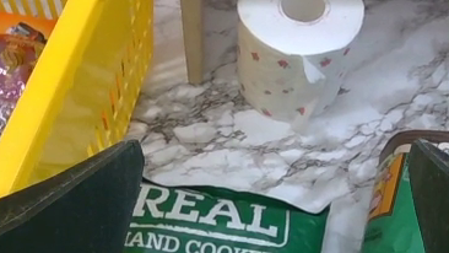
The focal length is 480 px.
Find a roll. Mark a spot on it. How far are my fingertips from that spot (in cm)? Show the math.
Where the fingertips would meet: at (273, 155), depth ≈ 14.9 cm
Roll: at (299, 11), depth ≈ 43.0 cm
Ahead = object depth − fingertip depth = 43.0 − 14.9 = 28.1 cm
Right of the fingertips ≈ 1.2 cm
Down from the fingertips ≈ -9.2 cm
Total distance = √(ahead² + right² + down²) = √(28.1² + 1.2² + (-9.2)²) = 29.6 cm
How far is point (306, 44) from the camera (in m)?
0.396
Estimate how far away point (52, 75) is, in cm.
21.7
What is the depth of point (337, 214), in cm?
44.1
